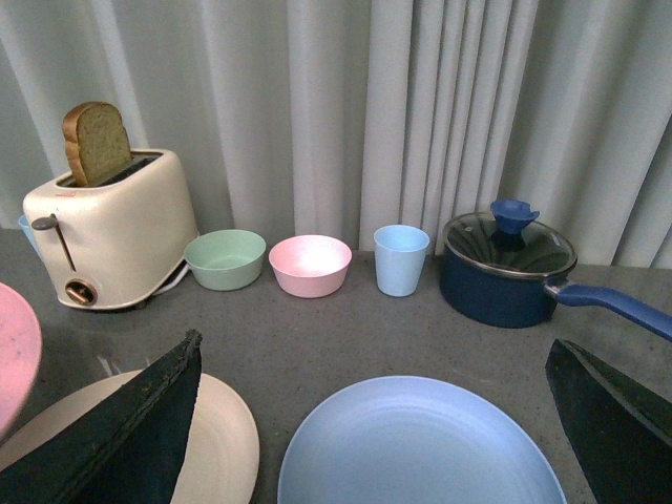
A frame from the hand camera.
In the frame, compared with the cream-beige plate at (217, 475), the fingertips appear higher.
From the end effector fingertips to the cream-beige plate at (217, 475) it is 313 millimeters.
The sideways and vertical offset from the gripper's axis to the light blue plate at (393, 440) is 44 millimeters to the right and 270 millimeters down.
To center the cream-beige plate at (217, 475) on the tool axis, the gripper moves 108 millimeters to the left and 262 millimeters down.
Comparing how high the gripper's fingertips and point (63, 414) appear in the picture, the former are higher.
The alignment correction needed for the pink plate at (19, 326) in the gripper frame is 281 millimeters to the left and 159 millimeters down.
